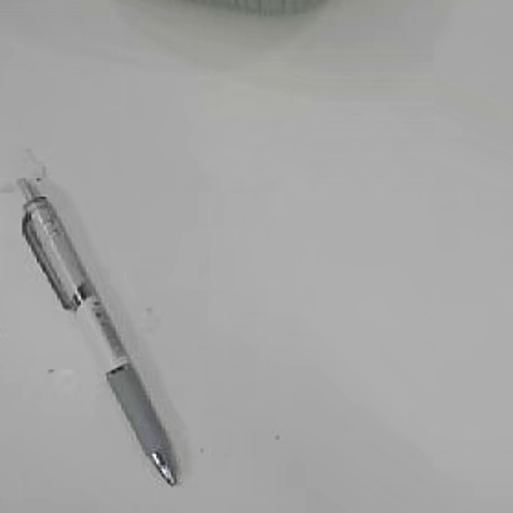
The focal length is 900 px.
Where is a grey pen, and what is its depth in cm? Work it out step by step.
Position in the image: (45, 232)
Endpoints: (18, 180), (173, 485)
Span in the image = sqrt((173 - 18)**2 + (485 - 180)**2) = 342 px
True span ~ 15.3 cm
Depth = focal length * true span / span in the image = 900 * 15.3 / 342 = 40.3 cm
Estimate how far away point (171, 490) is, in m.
0.39
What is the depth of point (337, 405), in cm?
40.0
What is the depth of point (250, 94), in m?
0.41
